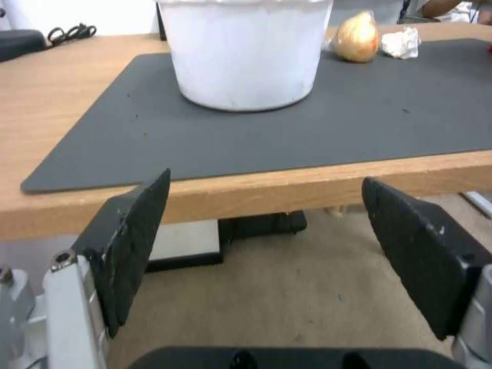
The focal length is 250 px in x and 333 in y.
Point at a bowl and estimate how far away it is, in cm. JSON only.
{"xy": [245, 50], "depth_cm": 24.8}
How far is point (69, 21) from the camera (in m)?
0.702
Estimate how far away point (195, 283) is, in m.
1.073
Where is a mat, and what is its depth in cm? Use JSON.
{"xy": [359, 118], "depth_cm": 27.7}
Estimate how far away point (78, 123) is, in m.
0.276
